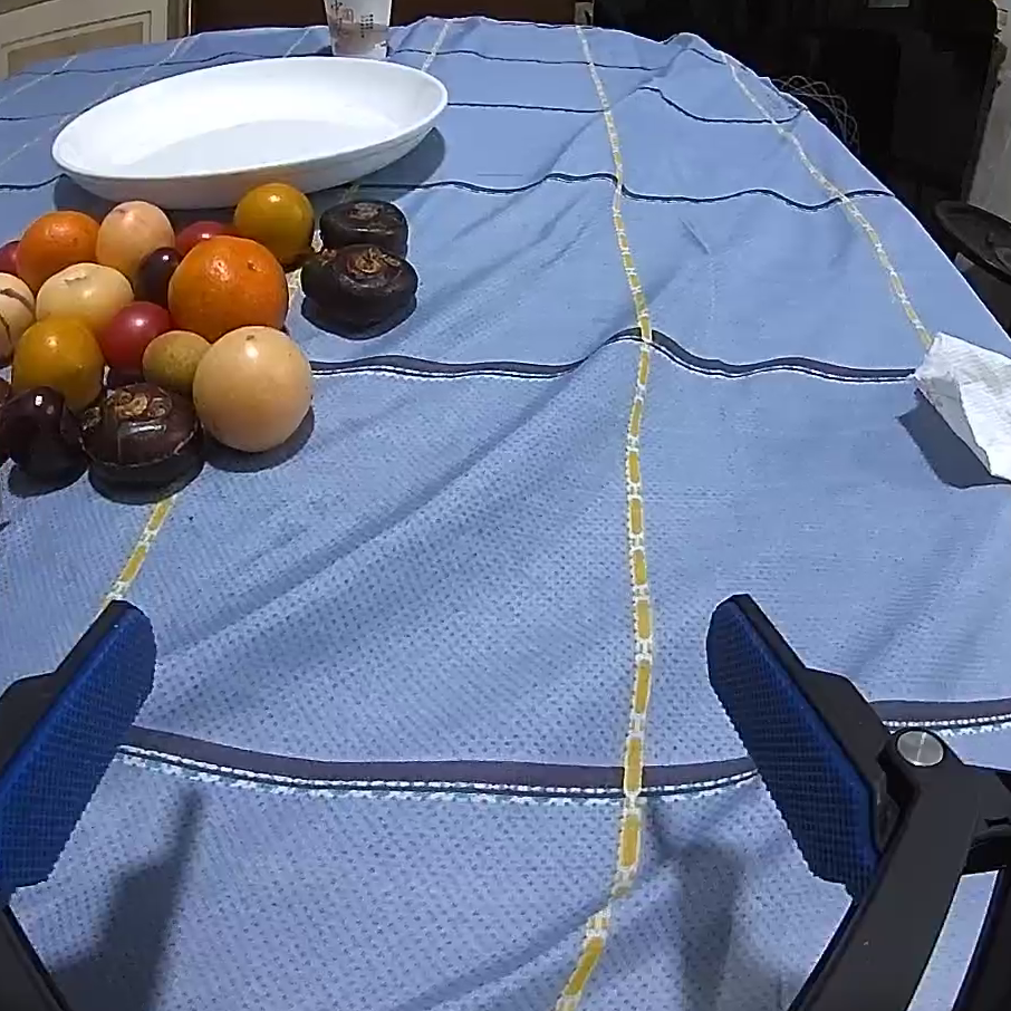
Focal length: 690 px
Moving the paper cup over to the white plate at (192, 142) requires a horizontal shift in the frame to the left.
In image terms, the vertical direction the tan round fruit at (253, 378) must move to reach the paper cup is up.
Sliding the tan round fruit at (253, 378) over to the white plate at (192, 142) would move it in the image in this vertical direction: up.
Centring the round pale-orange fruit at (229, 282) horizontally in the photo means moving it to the right.
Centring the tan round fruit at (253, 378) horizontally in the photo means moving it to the right.
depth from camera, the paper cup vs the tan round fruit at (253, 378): farther
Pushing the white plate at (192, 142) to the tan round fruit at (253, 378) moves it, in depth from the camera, closer
